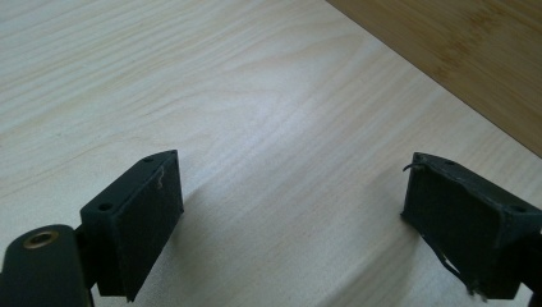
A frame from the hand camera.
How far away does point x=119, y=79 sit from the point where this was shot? 13.1 cm from the camera.
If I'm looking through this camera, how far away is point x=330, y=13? 15.2 cm from the camera.
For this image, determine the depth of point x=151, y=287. About 9.0 cm.
